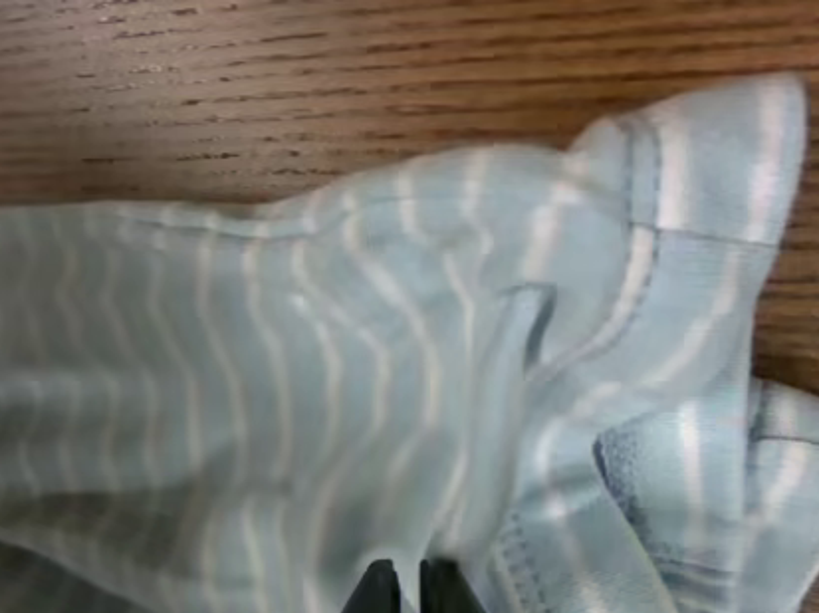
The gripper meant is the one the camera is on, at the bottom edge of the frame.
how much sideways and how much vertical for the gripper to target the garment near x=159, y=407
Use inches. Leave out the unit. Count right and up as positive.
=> (-2.1, 0.3)
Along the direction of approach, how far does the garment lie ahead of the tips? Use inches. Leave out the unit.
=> 1.6
